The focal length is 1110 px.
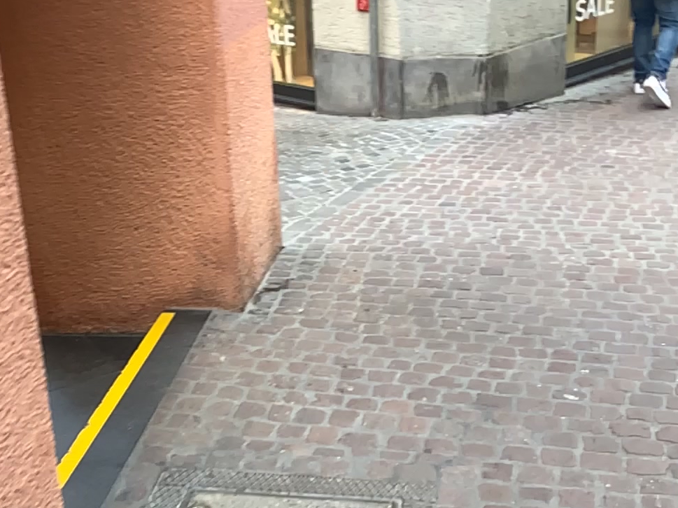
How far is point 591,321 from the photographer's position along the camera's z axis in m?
4.16

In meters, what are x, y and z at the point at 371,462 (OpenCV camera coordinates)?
(0.09, 0.58, 3.12)

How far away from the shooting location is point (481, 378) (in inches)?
144

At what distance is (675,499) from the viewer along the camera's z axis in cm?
293

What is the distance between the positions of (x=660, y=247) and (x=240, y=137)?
1.97 m

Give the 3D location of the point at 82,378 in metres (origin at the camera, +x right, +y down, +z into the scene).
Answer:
(-0.92, 0.45, 3.93)

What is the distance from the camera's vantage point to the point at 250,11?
429 cm

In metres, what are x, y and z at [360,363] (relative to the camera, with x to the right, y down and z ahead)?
(0.07, 0.37, 3.78)

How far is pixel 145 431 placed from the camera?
3290mm

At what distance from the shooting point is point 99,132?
4.11 m

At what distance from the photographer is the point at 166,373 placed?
12.1ft

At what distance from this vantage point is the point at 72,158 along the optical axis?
13.7 ft

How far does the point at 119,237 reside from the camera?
4.26 meters
